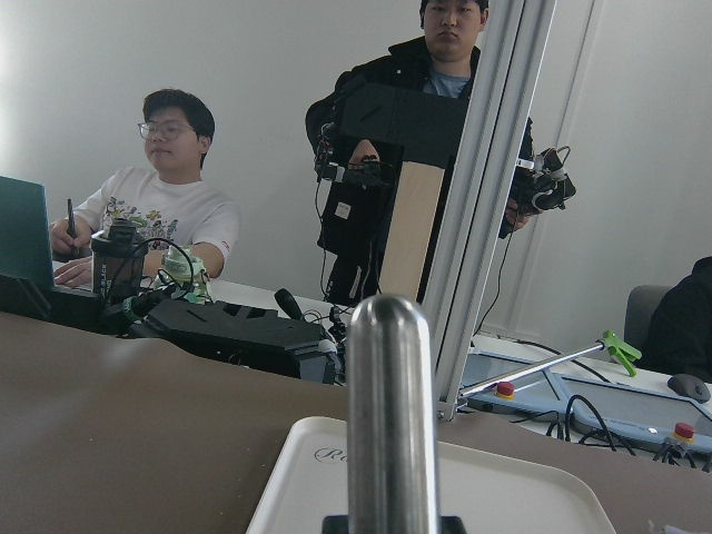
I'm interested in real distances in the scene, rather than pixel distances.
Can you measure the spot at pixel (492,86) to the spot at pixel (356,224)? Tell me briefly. Somewhere around 91.4 centimeters.
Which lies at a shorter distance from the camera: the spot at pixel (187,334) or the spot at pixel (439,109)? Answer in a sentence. The spot at pixel (187,334) is closer.
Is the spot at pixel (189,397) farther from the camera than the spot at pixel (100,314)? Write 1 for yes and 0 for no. 0
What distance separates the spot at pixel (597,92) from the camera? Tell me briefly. Looks like 238.7 centimeters.
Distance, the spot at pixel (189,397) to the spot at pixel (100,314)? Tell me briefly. 41.8 centimeters or so.
